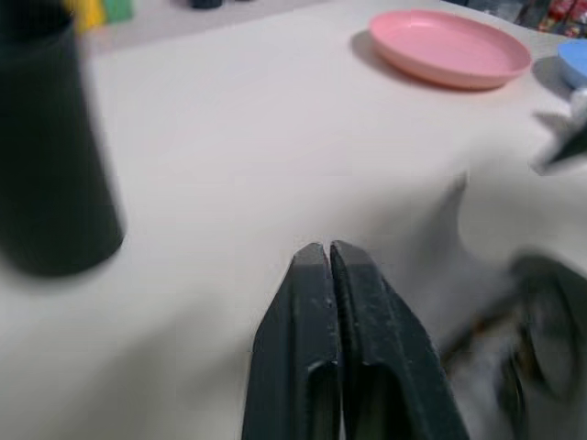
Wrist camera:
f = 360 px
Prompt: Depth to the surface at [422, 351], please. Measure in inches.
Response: 2.4

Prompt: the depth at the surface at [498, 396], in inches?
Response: 5.9

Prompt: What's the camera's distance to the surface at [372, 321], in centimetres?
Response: 6.5

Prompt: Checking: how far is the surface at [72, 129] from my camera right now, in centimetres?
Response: 14.3

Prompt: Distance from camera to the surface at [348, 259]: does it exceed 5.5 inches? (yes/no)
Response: No

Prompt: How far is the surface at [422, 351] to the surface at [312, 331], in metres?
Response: 0.019

